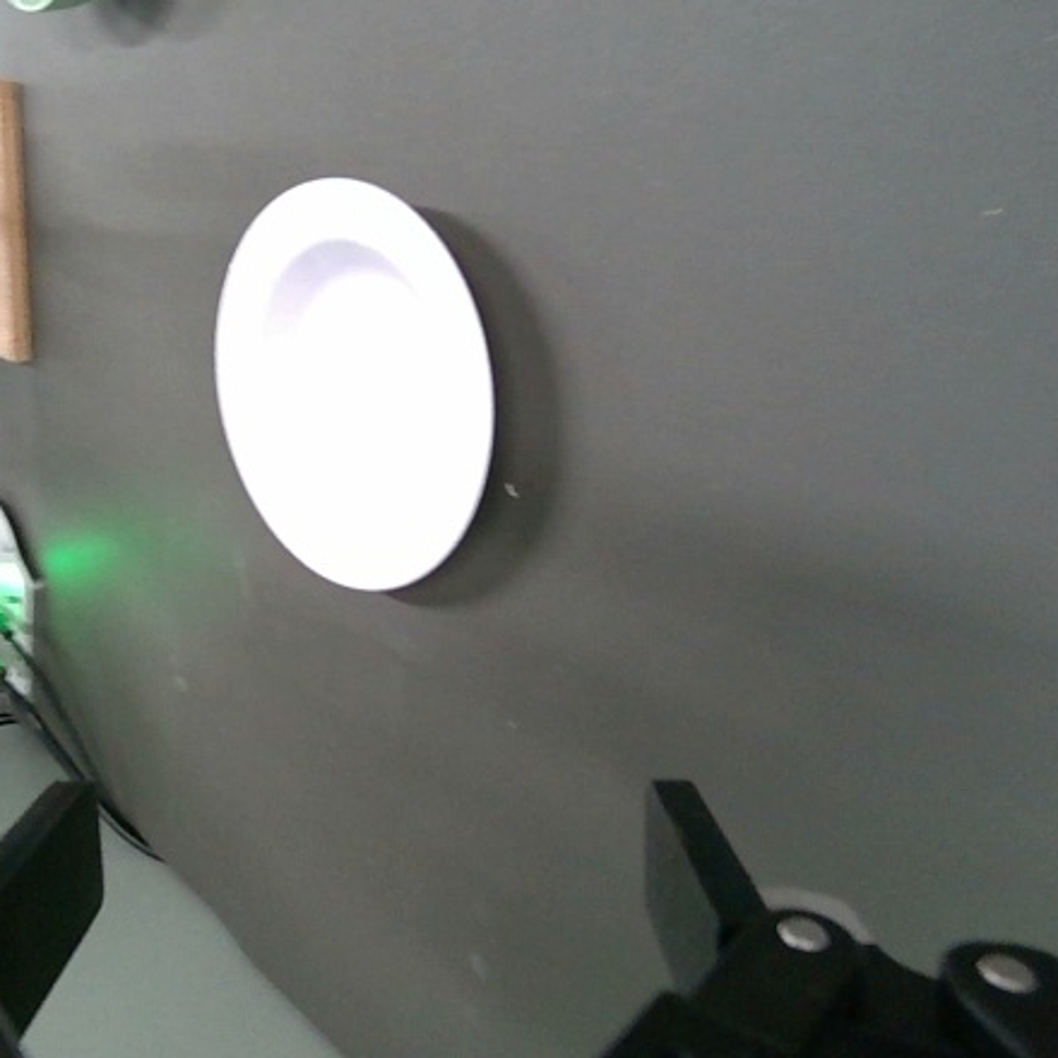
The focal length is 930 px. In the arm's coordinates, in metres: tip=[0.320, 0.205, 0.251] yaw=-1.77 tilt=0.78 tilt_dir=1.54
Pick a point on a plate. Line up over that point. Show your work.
Plate: pixel (352, 354)
Spot straight below the gripper: (871, 519)
Error right in the picture ~ -0.280 m
Error up in the picture ~ 0.046 m
Picture right, in the arm's axes = (cos(yaw), sin(yaw)) = (cos(-1.77), sin(-1.77)) = (-0.198, -0.980)
Picture up, in the arm's axes = (-sin(yaw), cos(yaw)) = (0.980, -0.198)
Move = error right * picture right + error up * picture up = -0.280 * (-0.198, -0.980) + 0.046 * (0.980, -0.198) = (0.101, 0.265) m
Target = tip + move = (0.320, 0.205) + (0.101, 0.265) = (0.421, 0.470) m
Distance to move = sqrt(0.101**2 + 0.265**2) = 0.284 m
Lined up before the move (within 0.02 m)? 0.284 >= 0.02, so no
